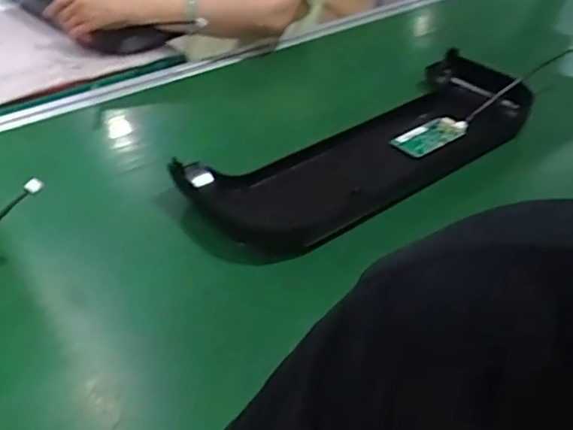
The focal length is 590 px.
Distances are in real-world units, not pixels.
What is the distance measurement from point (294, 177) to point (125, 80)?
0.38 metres

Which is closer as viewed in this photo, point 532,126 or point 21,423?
point 21,423

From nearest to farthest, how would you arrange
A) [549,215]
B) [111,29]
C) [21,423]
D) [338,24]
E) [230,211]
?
[549,215] < [21,423] < [230,211] < [111,29] < [338,24]

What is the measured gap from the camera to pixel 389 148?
77.4cm

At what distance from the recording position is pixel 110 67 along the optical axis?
3.176 feet

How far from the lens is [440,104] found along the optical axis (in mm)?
833

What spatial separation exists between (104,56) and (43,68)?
9.9 centimetres

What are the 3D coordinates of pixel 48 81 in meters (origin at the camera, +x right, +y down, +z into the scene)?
(-0.368, -0.206, 0.918)

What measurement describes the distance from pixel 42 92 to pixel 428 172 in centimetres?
58.0

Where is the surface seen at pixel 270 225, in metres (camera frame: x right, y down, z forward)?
(-0.018, 0.012, 0.678)

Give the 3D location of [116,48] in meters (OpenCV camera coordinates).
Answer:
(-0.285, -0.279, 0.994)

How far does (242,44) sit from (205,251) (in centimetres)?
51.7

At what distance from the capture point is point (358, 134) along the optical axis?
2.531 feet

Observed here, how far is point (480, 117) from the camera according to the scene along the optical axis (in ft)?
2.64

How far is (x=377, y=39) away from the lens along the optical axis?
1305 millimetres

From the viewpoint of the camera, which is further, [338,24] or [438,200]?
[338,24]

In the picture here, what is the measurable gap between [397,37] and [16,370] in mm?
1071

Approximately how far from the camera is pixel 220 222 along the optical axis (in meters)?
0.65

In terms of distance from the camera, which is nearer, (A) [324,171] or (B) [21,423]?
(B) [21,423]

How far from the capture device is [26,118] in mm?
843

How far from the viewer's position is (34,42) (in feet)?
3.38

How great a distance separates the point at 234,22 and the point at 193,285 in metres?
0.53

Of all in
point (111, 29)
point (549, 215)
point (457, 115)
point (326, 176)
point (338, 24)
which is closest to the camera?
point (549, 215)
